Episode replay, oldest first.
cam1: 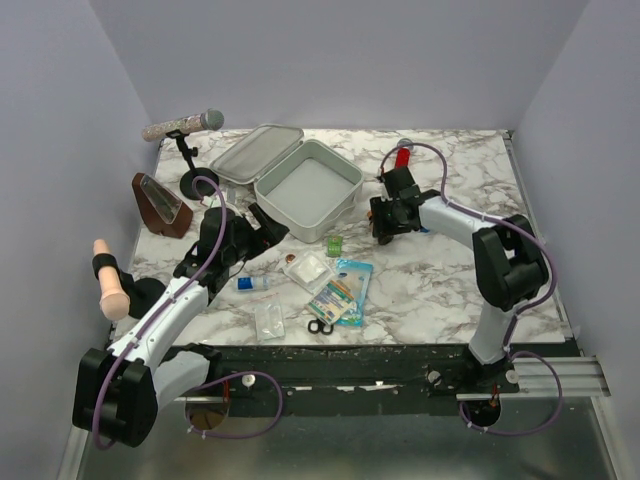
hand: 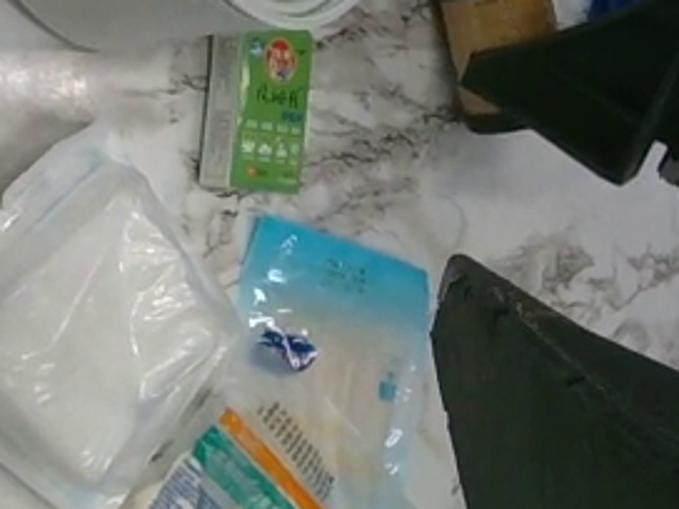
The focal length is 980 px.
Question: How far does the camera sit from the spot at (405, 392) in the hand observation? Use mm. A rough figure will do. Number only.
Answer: 401

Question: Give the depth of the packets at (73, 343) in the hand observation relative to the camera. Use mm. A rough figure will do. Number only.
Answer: 269

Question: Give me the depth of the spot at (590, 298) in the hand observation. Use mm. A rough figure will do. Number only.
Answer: 546

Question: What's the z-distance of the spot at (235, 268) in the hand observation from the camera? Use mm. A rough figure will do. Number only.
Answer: 345

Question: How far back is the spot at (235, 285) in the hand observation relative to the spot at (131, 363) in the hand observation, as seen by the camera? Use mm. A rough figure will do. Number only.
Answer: 60

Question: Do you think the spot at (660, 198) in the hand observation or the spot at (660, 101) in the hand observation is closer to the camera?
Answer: spot at (660, 101) in the hand observation

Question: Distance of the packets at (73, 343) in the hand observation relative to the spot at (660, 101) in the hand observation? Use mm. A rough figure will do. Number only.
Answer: 216

